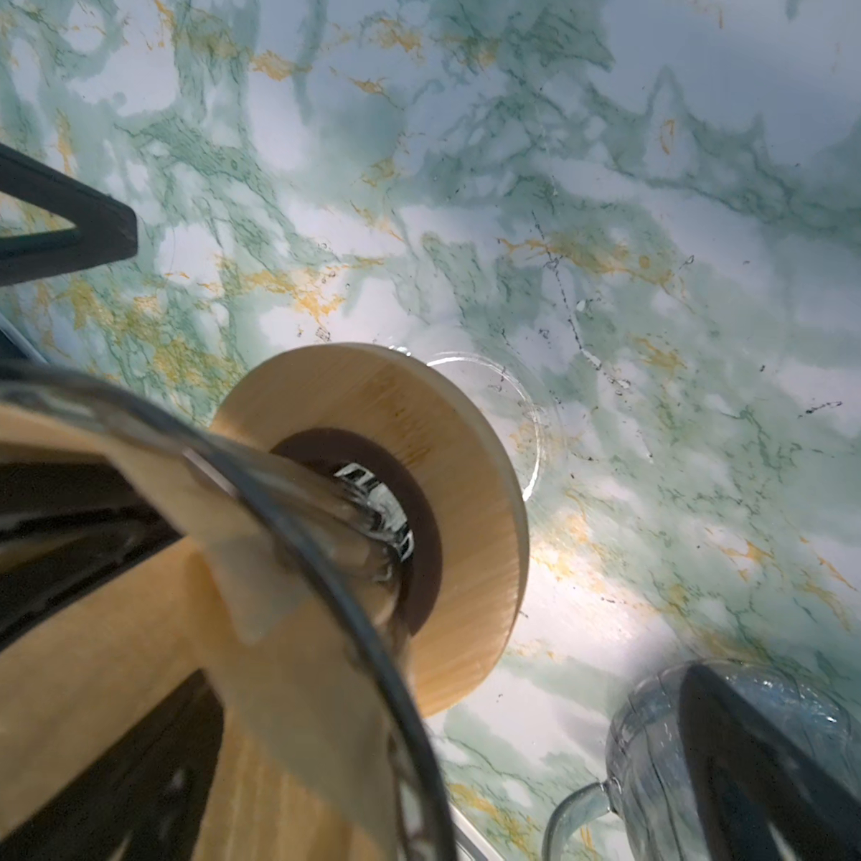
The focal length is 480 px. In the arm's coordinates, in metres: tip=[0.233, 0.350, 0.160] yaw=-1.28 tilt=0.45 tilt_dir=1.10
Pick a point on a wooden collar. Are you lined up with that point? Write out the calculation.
Wooden collar: at (472, 521)
Where the gripper would land: (480, 617)
Gap right in the picture ≈ -0.001 m
Gap up in the picture ≈ 0.023 m
Picture right, in the arm's axes = (cos(yaw), sin(yaw)) = (cos(-1.28), sin(-1.28)) = (0.287, -0.958)
Picture up, in the arm's axes = (-sin(yaw), cos(yaw)) = (0.958, 0.287)
Move = gap right × picture right + gap up × picture up = -0.001 × (0.287, -0.958) + 0.023 × (0.958, 0.287) = (0.022, 0.008) m
Goal = tip + move = (0.233, 0.350) + (0.022, 0.008) = (0.255, 0.358) m
Distance to move = √(0.022² + 0.008²) = 0.023 m
Lined up (within 0.02 m)? 0.023 ≥ 0.02, so no
